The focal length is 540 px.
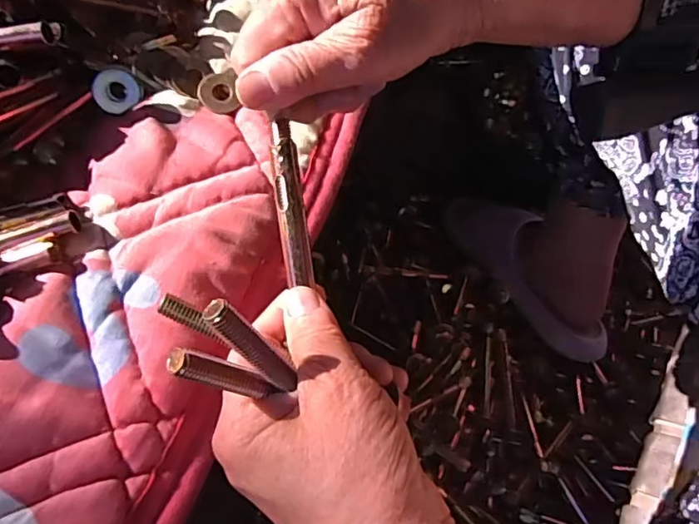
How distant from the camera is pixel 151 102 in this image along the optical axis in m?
0.298

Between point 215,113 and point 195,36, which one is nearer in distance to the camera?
point 215,113

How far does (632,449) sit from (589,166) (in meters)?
0.322

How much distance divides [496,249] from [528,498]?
263mm

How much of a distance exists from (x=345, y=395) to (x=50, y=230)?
0.164 meters

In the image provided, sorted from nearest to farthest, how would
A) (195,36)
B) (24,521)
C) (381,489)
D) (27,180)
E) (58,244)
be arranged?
(381,489), (24,521), (58,244), (27,180), (195,36)

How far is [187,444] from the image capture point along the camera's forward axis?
233mm

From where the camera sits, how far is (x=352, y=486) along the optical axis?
0.544ft

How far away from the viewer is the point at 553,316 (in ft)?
1.887

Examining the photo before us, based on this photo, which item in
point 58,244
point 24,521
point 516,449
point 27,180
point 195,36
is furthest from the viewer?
point 516,449

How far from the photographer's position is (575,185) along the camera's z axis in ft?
1.566

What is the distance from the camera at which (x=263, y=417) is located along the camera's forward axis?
0.609ft

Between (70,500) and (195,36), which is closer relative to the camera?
(70,500)

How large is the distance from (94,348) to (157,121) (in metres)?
0.124

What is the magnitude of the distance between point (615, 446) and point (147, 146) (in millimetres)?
552

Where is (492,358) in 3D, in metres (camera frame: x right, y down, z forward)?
(0.143, 0.097, 0.539)

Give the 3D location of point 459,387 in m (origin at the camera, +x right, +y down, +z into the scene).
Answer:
(0.101, 0.115, 0.491)

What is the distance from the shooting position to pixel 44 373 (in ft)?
0.723

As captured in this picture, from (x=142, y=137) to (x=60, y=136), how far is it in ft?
0.195

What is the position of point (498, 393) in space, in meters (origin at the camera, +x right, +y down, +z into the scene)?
(0.145, 0.128, 0.525)

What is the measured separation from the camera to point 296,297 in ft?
0.716

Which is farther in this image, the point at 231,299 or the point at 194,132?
the point at 194,132

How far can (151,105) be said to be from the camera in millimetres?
295
